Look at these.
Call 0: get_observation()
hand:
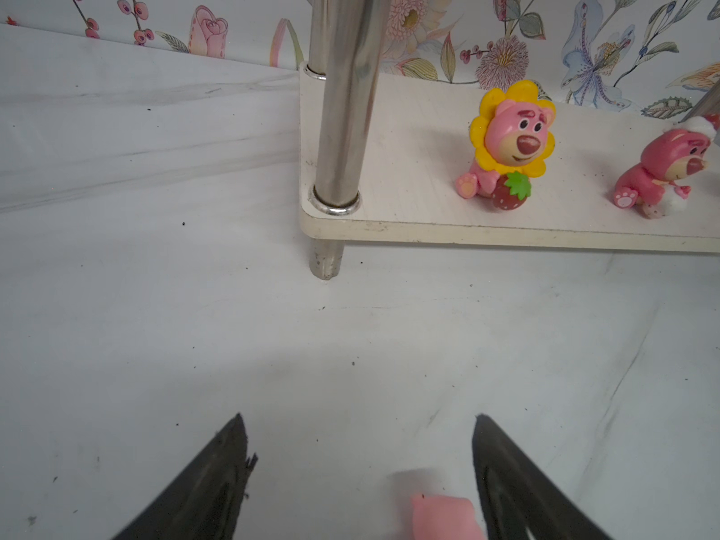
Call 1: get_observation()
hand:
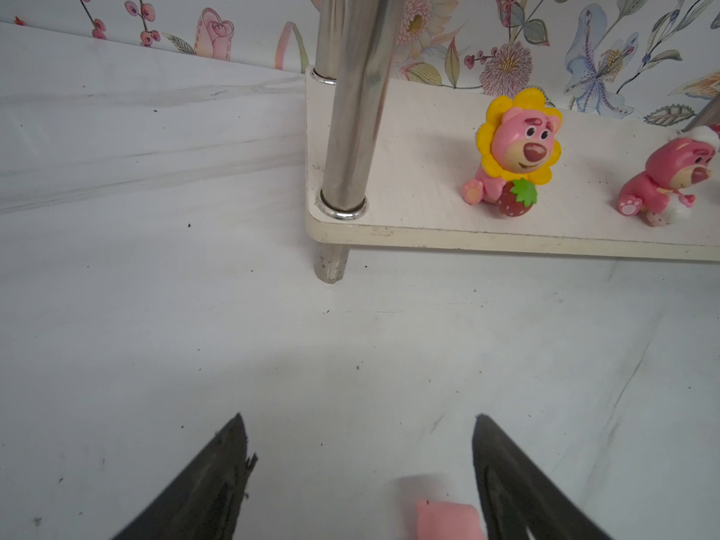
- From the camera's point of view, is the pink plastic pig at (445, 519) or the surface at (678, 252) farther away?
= surface at (678, 252)
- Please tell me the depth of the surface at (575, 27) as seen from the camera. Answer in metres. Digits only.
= 0.463
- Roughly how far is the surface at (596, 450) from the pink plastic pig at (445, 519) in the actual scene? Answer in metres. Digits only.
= 0.124
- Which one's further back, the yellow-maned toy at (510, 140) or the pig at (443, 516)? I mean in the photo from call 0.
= yellow-maned toy
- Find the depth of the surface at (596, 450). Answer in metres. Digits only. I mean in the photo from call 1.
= 0.193
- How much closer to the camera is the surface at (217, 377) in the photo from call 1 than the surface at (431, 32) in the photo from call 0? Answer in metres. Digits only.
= 0.270
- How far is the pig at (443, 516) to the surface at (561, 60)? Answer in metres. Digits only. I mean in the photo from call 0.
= 0.644
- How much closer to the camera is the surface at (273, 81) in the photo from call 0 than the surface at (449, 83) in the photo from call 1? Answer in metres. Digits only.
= 0.117
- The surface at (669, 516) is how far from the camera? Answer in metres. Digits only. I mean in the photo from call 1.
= 0.179
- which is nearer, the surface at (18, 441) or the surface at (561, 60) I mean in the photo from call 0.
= surface at (18, 441)
